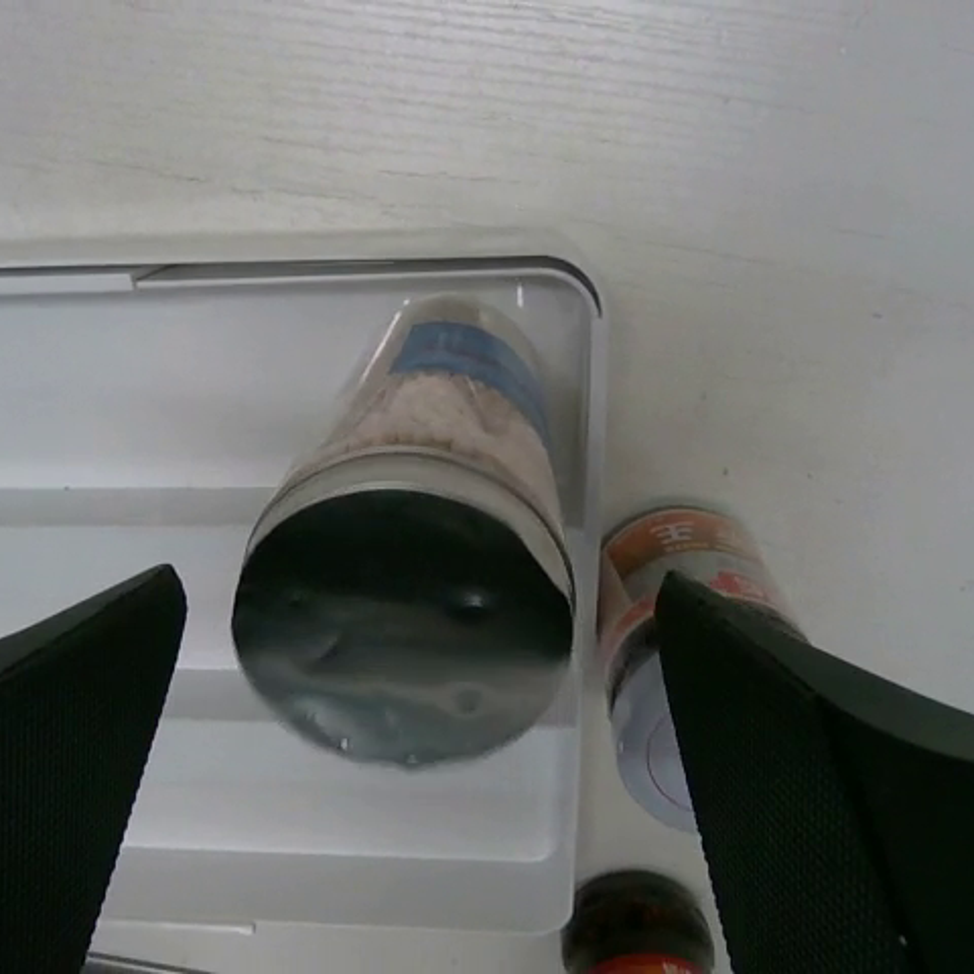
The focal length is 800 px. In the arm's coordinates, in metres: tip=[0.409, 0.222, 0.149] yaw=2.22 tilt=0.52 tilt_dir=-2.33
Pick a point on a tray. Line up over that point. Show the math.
Tray: at (33, 431)
Where the gripper would land: (417, 587)
Gap right in the image: about -0.157 m
Gap up in the image: about -0.012 m (as if seen from straight overhead; perspective puts the point's pixel above the landing spot)
Image right, in the arm's axes = (cos(yaw), sin(yaw)) = (cos(2.22), sin(2.22)) = (-0.605, 0.797)
Image up, in the arm's axes = (-sin(yaw), cos(yaw)) = (-0.797, -0.605)
Move = gap right * image right + gap up * image up = -0.157 * (-0.605, 0.797) + (-0.012) * (-0.797, -0.605) = (0.105, -0.118) m
New position = tip + move = (0.409, 0.222) + (0.105, -0.118) = (0.514, 0.104) m
Length of the move = sqrt(0.105^2 + (-0.118)^2) = 0.158 m
Lined up to begin with (within 0.02 m)? 0.158 >= 0.02, so no
